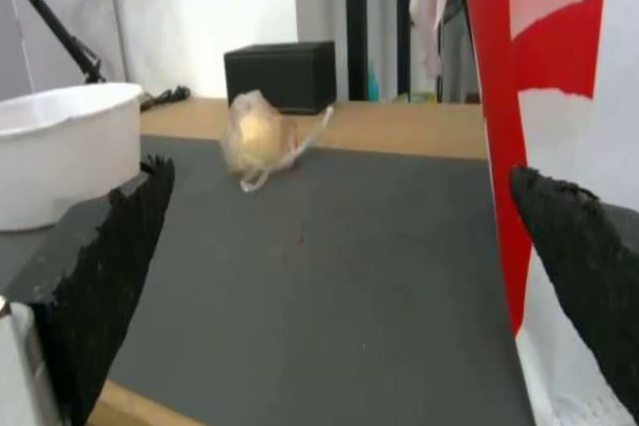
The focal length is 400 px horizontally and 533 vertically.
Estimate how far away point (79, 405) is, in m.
0.080
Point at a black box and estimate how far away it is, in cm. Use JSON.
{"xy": [294, 75], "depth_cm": 77.7}
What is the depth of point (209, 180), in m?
0.552
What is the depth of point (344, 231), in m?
0.408
